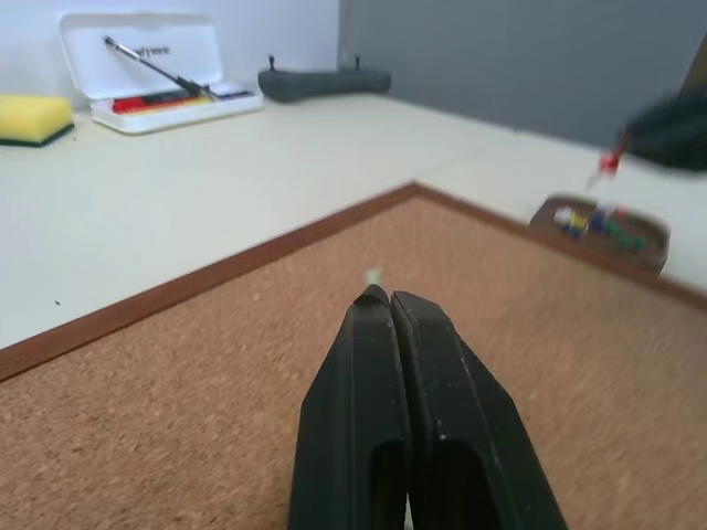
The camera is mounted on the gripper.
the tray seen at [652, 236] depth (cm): 30.9
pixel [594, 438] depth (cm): 16.0
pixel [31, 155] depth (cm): 39.1
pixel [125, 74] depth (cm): 52.5
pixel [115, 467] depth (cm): 13.9
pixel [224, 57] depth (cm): 64.4
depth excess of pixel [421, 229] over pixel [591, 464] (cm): 14.4
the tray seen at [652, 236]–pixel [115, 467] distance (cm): 34.8
